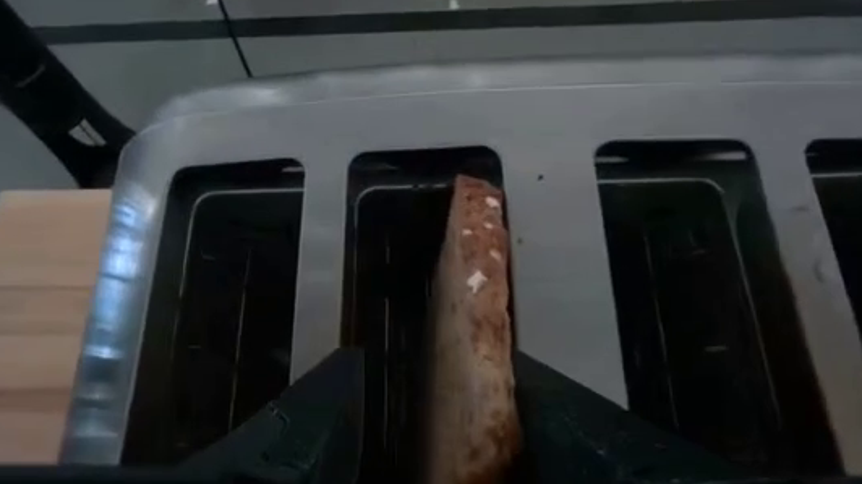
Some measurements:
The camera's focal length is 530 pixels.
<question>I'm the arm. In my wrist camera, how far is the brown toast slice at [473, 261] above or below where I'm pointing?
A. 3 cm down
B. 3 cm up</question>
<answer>B. 3 cm up</answer>
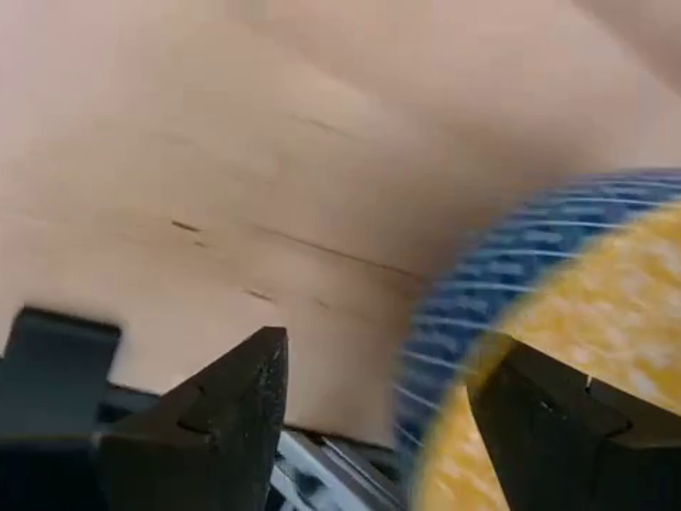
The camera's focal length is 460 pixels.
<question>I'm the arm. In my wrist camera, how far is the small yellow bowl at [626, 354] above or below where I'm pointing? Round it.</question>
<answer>2 cm down.</answer>
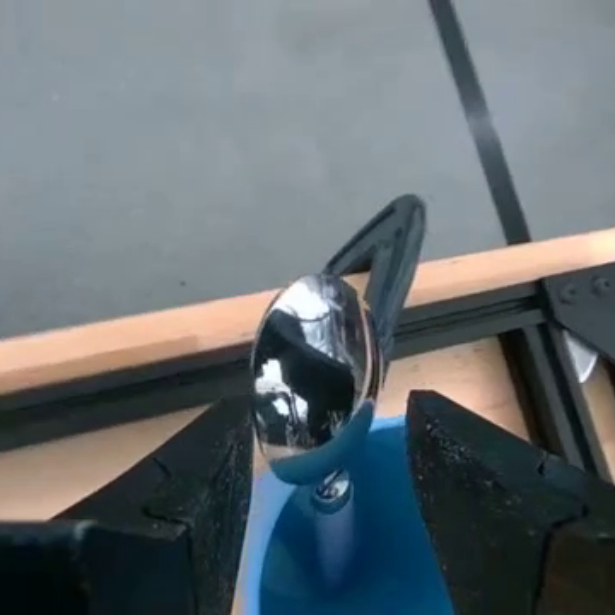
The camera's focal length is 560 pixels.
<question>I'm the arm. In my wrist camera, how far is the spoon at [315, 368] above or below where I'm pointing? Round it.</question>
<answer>1 cm up.</answer>
